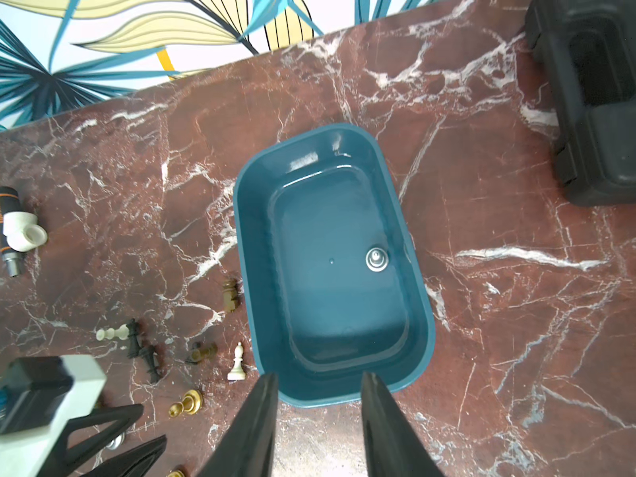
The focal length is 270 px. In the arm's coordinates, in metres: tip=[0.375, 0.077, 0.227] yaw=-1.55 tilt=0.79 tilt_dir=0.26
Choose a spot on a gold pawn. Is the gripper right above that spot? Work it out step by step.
Gold pawn: at (190, 404)
Going straight down, the gripper lands at: (362, 344)
Gap right in the image ≈ -0.203 m
Gap up in the image ≈ -0.067 m
Image right, in the arm's axes = (cos(yaw), sin(yaw)) = (cos(-1.55), sin(-1.55)) = (0.021, -1.000)
Image up, in the arm's axes = (-sin(yaw), cos(yaw)) = (1.000, 0.021)
Move = gap right × image right + gap up × image up = -0.203 × (0.021, -1.000) + (-0.067) × (1.000, 0.021) = (-0.071, 0.202) m
New position = tip + move = (0.375, 0.077) + (-0.071, 0.202) = (0.304, 0.279) m
Length of the move = √((-0.071)² + 0.202²) = 0.214 m
Lined up (within 0.02 m)? 0.214 ≥ 0.02, so no
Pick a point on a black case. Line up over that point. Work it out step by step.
Black case: at (622, 52)
Going straight down, the gripper lands at: (362, 344)
Gap right in the image ≈ 0.247 m
Gap up in the image ≈ 0.239 m
Image right, in the arm's axes = (cos(yaw), sin(yaw)) = (cos(-1.55), sin(-1.55)) = (0.021, -1.000)
Image up, in the arm's axes = (-sin(yaw), cos(yaw)) = (1.000, 0.021)
Move = gap right × image right + gap up × image up = 0.247 × (0.021, -1.000) + 0.239 × (1.000, 0.021) = (0.244, -0.242) m
New position = tip + move = (0.375, 0.077) + (0.244, -0.242) = (0.619, -0.165) m
Length of the move = √(0.244² + (-0.242)²) = 0.344 m
Lined up before the move (within 0.02 m)? 0.344 ≥ 0.02, so no
